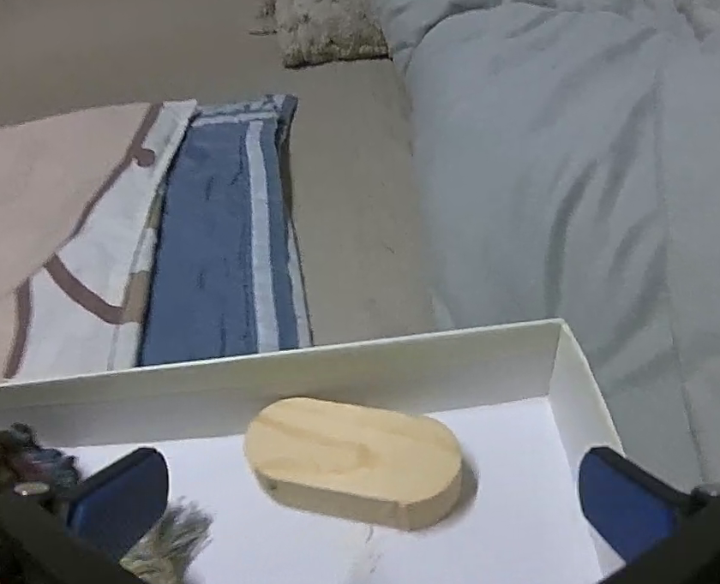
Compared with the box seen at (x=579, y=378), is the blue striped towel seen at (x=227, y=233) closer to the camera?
Nope
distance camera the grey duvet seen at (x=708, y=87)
~266 mm
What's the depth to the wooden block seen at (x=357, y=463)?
~251 mm
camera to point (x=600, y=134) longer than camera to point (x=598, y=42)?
Nope
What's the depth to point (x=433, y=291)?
~365 mm
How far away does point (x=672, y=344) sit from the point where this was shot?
~224 mm
